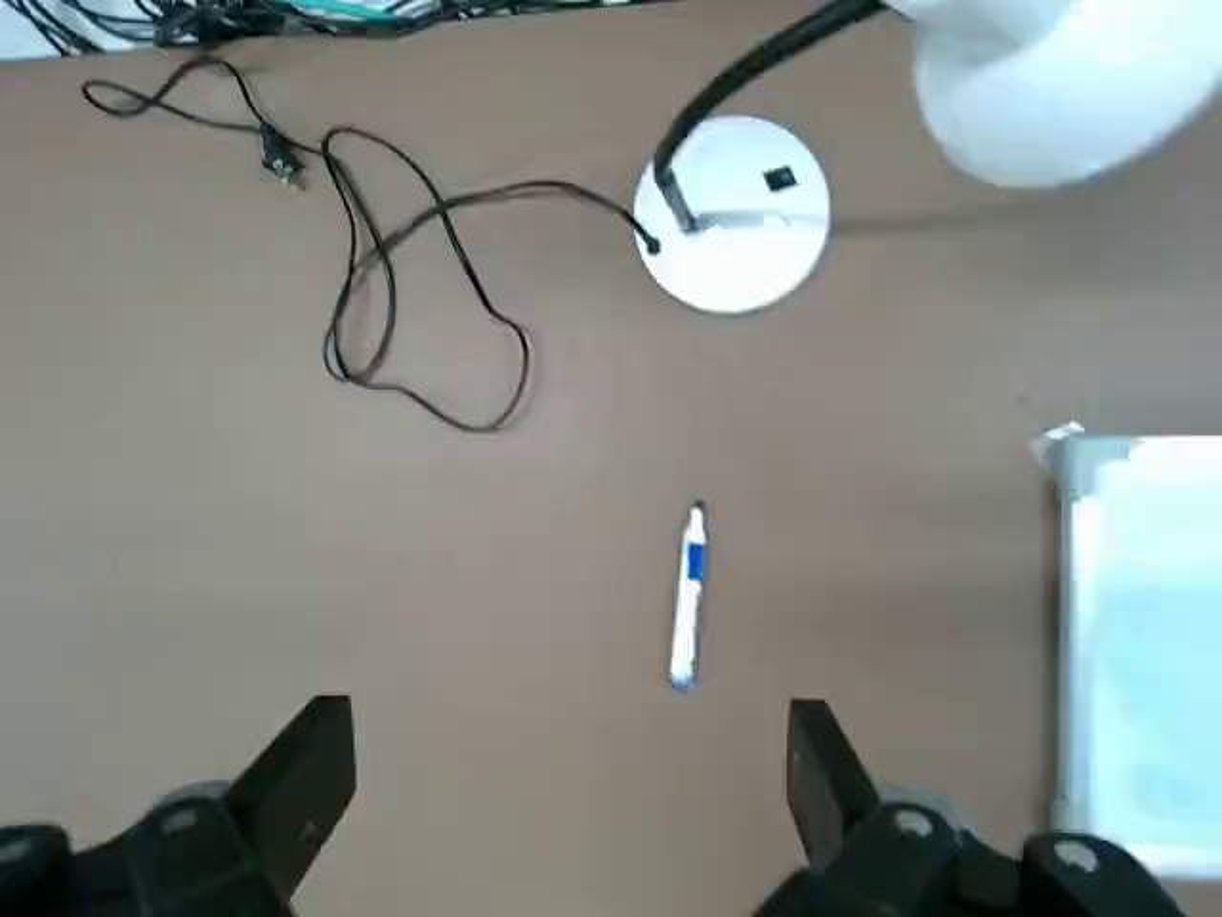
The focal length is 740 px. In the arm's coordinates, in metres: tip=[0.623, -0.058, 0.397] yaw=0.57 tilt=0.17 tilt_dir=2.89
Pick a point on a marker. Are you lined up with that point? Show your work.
Marker: pixel (694, 545)
Spot straight below the gripper: (675, 536)
Error right in the image ~ 0.014 m
Error up in the image ~ -0.006 m
Image right, in the arm's axes = (cos(yaw), sin(yaw)) = (cos(0.57), sin(0.57)) = (0.842, 0.540)
Image up, in the arm's axes = (-sin(yaw), cos(yaw)) = (-0.540, 0.842)
Move = error right * image right + error up * image up = 0.014 * (0.842, 0.540) + (-0.006) * (-0.540, 0.842) = (0.015, 0.003) m
Target = tip + move = (0.623, -0.058) + (0.015, 0.003) = (0.638, -0.055) m
Length of the move = sqrt(0.015**2 + 0.003**2) = 0.015 m
Lined up (within 0.02 m)? 0.015 < 0.02, so yes
